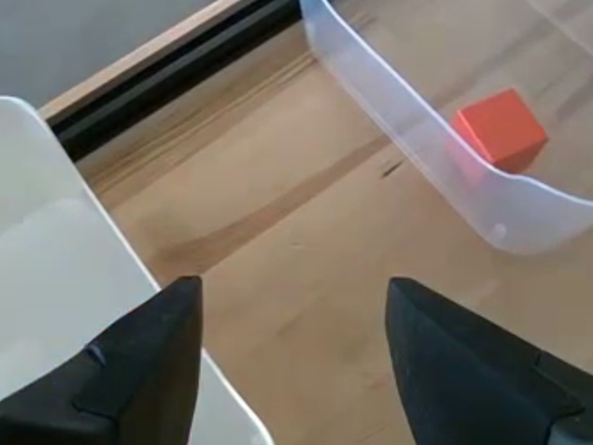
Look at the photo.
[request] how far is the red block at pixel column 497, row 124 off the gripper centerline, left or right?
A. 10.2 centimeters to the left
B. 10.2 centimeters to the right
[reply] B
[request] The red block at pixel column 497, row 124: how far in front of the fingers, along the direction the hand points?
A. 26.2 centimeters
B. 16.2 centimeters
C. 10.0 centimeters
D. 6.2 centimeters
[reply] B
